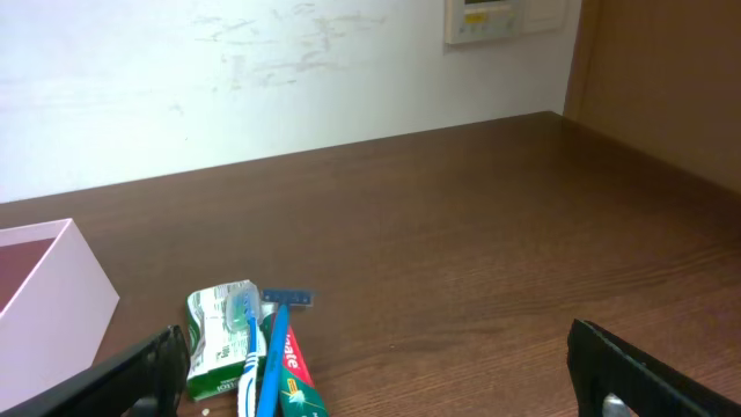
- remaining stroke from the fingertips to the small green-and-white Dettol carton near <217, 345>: 5.1 inches
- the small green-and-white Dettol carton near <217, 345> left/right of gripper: left
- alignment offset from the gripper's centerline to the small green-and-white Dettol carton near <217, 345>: left 4.3 inches and down 5.1 inches
